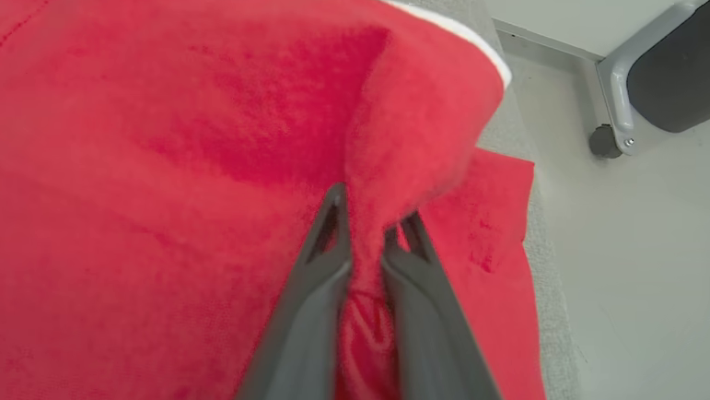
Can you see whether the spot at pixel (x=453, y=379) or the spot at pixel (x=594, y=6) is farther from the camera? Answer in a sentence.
Looking at the spot at pixel (x=453, y=379) and the spot at pixel (x=594, y=6), the one further back is the spot at pixel (x=594, y=6).

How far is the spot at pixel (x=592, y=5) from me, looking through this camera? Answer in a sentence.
The camera depth at the spot at pixel (x=592, y=5) is 30.6 inches.

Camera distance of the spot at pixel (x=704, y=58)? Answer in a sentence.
From the look of it, the spot at pixel (x=704, y=58) is 30.6 inches from the camera.

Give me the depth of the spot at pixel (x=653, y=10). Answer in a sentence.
The z-distance from the camera to the spot at pixel (x=653, y=10) is 30.3 inches.

